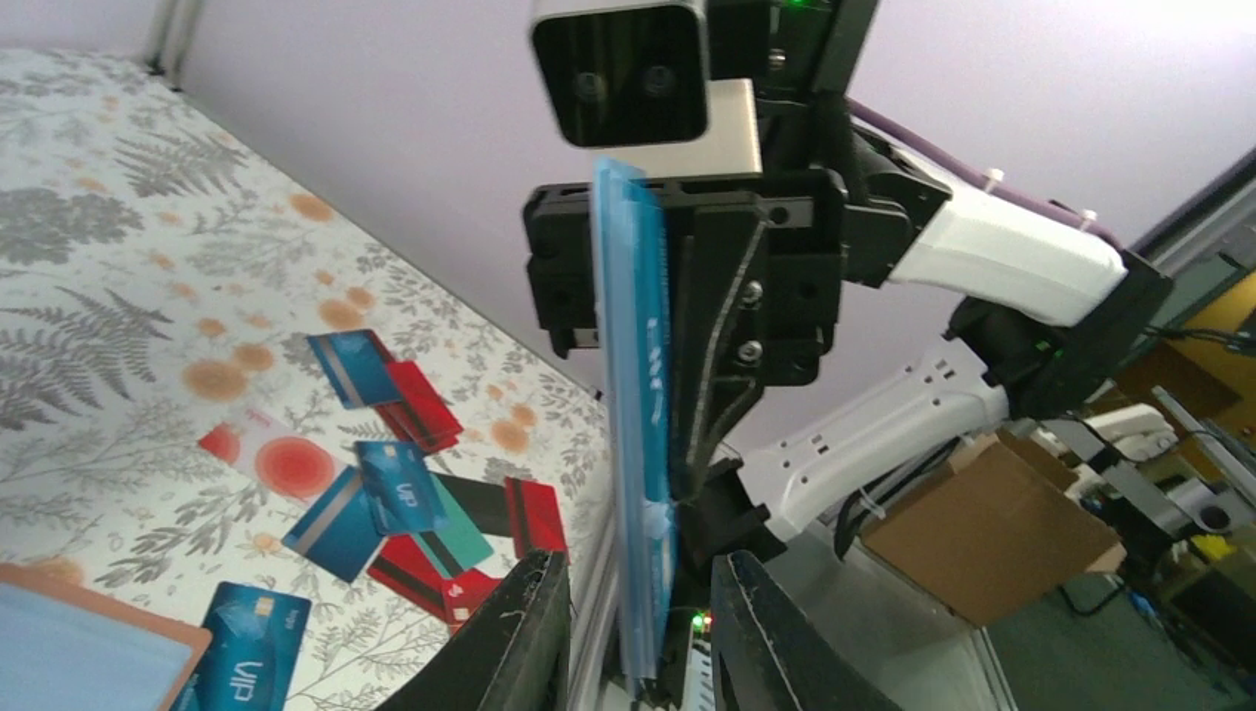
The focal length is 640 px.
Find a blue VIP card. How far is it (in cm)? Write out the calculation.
Location: (255, 621)
Edges: (210, 646), (293, 669)
Span in the image = sqrt((293 - 210)**2 + (669 - 646)**2) = 86 px
True span ~ 4.5 cm
Depth = focal length * true span / span in the image = 640 * 4.5 / 86 = 33.5 cm
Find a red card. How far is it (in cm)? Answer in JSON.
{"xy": [529, 496], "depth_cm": 57.9}
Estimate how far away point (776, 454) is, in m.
0.498
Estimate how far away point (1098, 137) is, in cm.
62.3
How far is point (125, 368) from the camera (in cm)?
43.5
